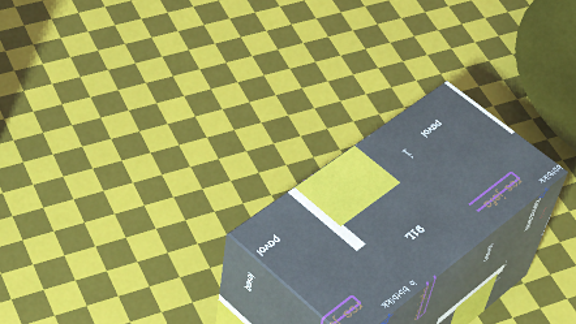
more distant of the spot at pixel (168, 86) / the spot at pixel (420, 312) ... the spot at pixel (168, 86)
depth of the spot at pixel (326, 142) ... 67.8 centimetres
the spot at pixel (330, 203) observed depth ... 55.6 centimetres
